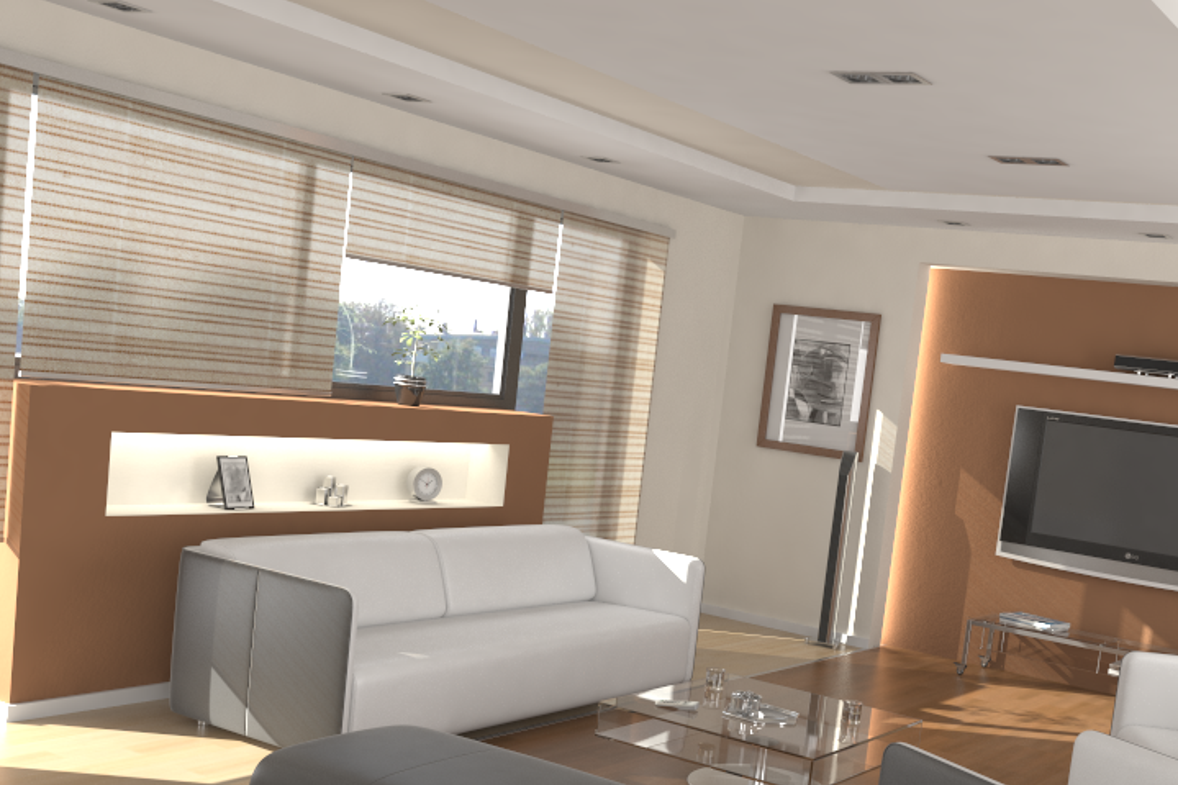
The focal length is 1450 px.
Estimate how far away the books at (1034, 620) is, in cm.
823.2
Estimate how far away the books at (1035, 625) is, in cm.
823.5
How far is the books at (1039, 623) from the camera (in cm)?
823.3
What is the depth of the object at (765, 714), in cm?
539.9
